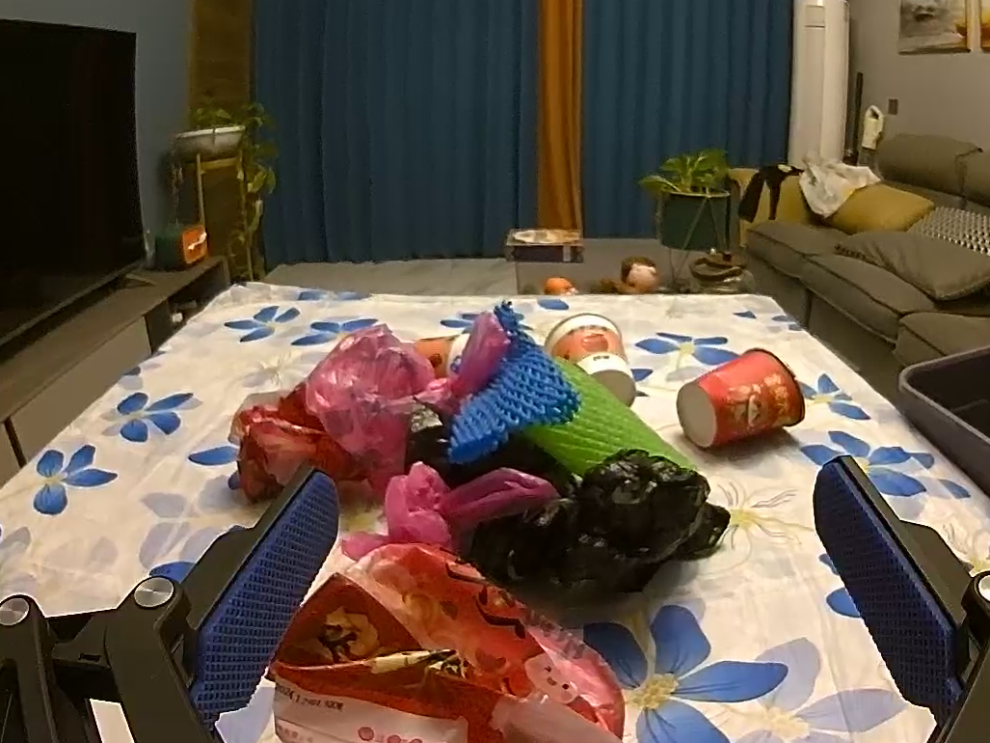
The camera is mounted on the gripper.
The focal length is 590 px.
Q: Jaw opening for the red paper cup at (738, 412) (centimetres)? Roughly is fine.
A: About 6 cm.
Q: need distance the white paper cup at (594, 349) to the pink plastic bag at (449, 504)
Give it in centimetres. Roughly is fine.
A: About 21 cm.
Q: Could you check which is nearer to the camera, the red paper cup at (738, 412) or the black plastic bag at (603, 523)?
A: The black plastic bag.
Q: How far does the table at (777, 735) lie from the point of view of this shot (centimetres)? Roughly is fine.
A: About 20 cm.
